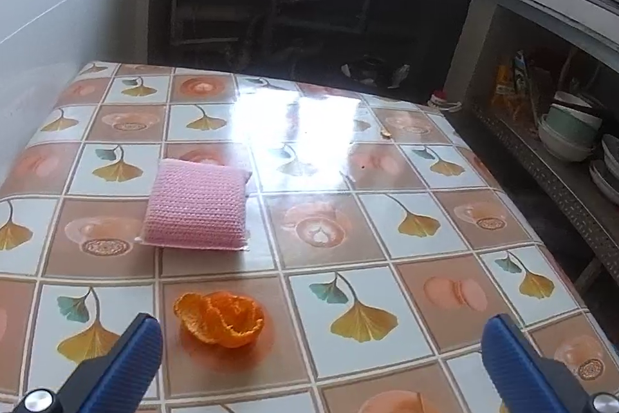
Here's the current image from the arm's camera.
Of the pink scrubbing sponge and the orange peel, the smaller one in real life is the orange peel.
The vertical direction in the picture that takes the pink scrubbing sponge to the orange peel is down.
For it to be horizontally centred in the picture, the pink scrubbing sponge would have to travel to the right.
